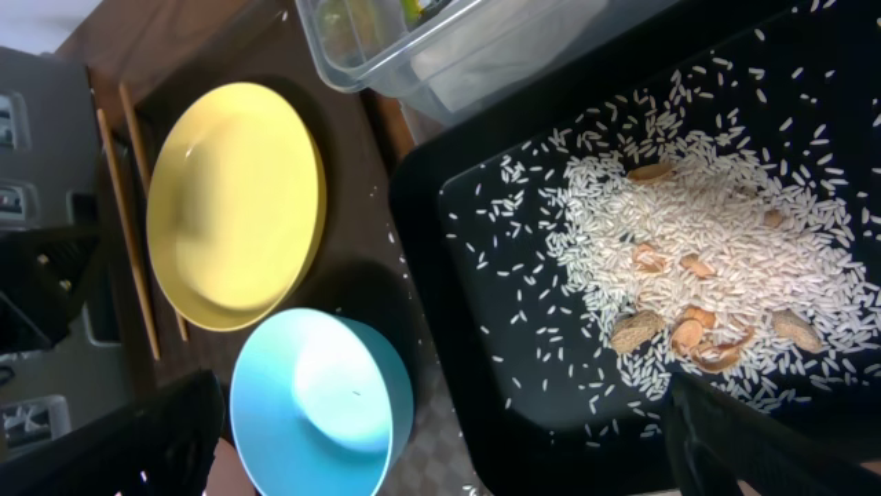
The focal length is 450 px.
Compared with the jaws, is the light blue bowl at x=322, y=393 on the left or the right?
left
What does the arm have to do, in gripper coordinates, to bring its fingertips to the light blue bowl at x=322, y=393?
7.7 centimetres left, 14.2 centimetres down, 15.8 centimetres forward
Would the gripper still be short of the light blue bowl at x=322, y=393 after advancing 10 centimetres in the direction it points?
yes
